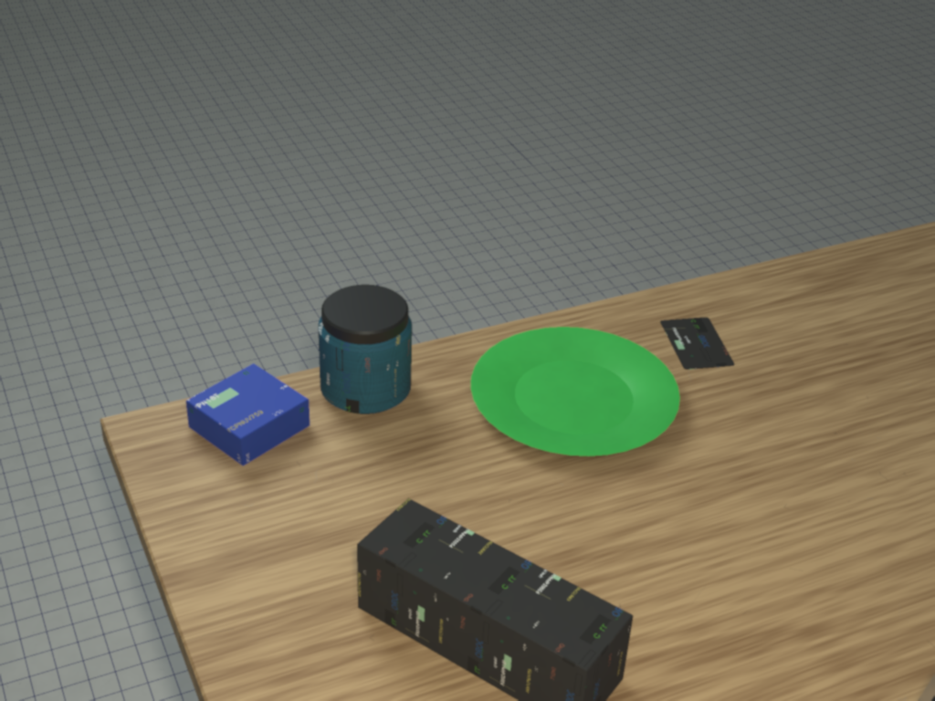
Before I go further, how long is the jar seen at x=365, y=349 (metres)? 0.12
How far is the card seen at x=697, y=343 located from the box seen at x=490, y=609 (metres)? 0.50
Tell me how wide the jar seen at x=365, y=349 is. Use metres. 0.09
Need the farther of the box seen at x=490, y=609 and the card seen at x=697, y=343 from the camera. card
